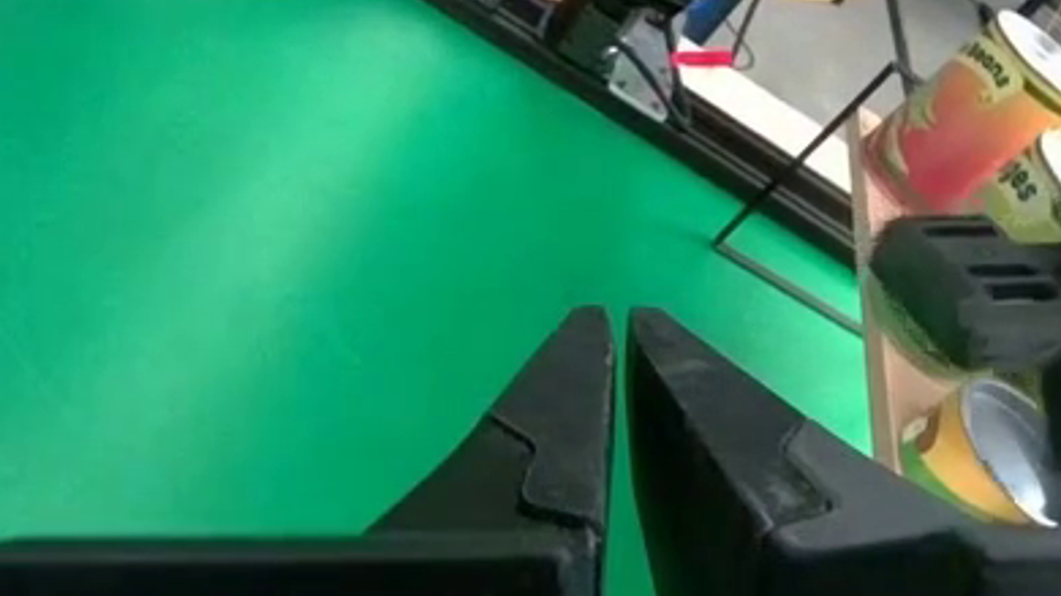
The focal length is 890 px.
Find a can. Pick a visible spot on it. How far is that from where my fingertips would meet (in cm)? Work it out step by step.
Where the fingertips would meet: pixel (639, 360), depth ~ 10.9 cm
Can: pixel (1007, 91), depth ~ 43.4 cm
Ahead = object depth - fingertip depth = 43.4 - 10.9 = 32.5 cm
Right of the fingertips ~ 21.3 cm
Down from the fingertips ~ -7.6 cm
Total distance = sqrt(ahead**2 + right**2 + down**2) = sqrt(32.5**2 + 21.3**2 + (-7.6)**2) = 39.6 cm
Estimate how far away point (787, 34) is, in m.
3.13
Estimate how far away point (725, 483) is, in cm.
6.6
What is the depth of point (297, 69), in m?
0.53
